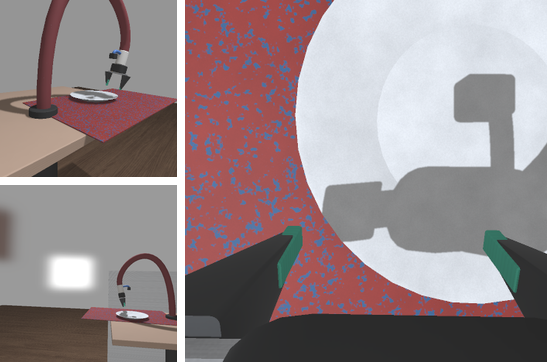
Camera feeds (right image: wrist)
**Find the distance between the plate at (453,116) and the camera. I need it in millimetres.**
186 mm

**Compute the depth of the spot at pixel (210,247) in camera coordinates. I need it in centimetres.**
18 cm

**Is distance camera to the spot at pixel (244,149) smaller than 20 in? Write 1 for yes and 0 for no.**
1

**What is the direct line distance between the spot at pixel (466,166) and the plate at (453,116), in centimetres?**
3 cm

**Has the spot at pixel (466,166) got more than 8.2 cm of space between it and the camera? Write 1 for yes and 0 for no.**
1

